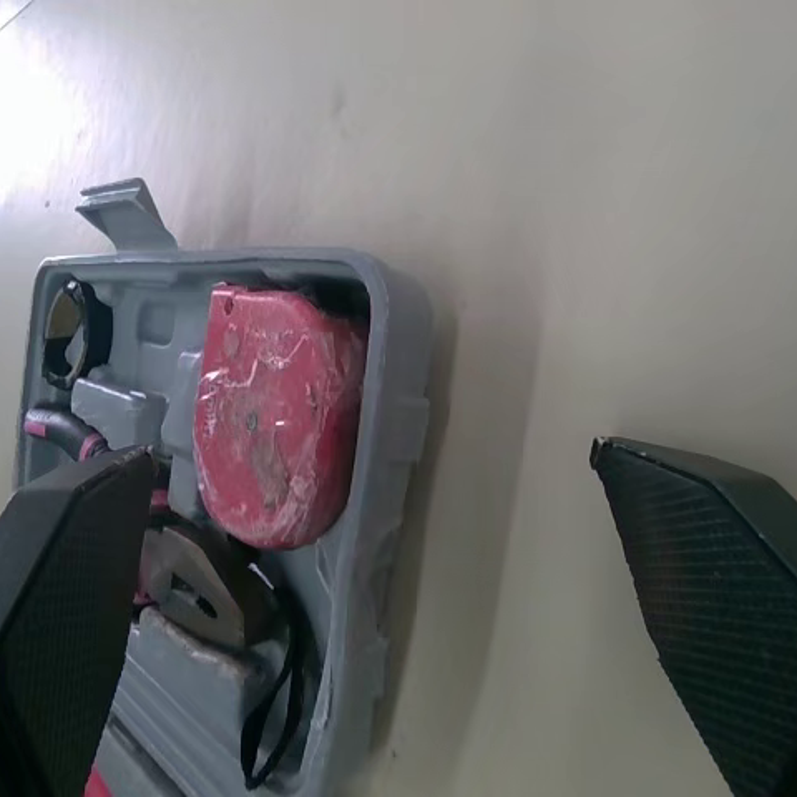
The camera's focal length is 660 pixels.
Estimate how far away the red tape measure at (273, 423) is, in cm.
14.3
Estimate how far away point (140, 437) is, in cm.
20.7
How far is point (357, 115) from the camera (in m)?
0.158
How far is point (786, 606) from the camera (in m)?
0.061
